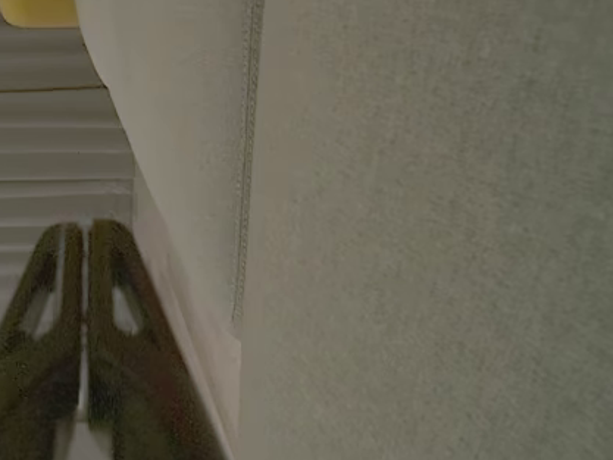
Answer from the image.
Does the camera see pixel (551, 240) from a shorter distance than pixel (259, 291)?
yes
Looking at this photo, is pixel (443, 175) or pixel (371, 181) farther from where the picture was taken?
Pixel (371, 181), by depth.
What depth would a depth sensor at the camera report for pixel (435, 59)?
Close to 0.226 m.
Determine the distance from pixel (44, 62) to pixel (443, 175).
Best guess: 3.516 m.
